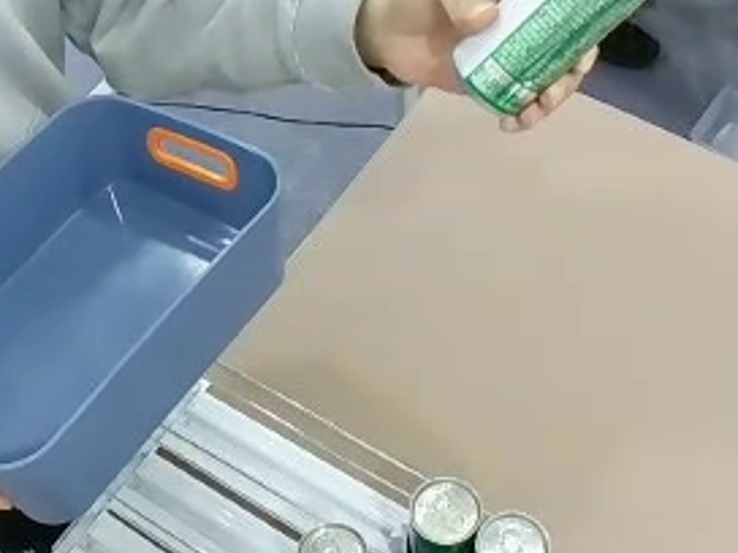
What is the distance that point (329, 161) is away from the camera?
7.626ft

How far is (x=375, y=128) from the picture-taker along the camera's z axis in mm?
2387

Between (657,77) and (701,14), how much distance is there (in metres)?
0.339

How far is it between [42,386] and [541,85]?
389mm

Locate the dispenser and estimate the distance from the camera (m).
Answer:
[185, 508], 0.825 m

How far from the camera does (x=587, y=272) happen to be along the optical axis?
0.967 m

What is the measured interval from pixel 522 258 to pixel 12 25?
0.539m

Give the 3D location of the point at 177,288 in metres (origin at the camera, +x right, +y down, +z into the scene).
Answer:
(-0.138, 0.008, 0.700)

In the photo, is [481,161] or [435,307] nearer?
[435,307]

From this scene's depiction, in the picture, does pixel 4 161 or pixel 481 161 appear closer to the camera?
pixel 4 161

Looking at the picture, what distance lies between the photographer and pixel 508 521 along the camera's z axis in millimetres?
669

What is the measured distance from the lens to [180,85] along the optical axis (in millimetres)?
754

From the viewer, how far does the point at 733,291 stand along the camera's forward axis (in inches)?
37.54

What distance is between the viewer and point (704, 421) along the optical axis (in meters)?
0.869

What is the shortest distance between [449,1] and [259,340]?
46.0cm

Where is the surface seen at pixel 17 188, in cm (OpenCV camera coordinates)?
(-25.0, -6.9, 67.2)

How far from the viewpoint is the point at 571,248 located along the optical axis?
3.240 feet

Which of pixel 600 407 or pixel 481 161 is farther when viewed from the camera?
pixel 481 161
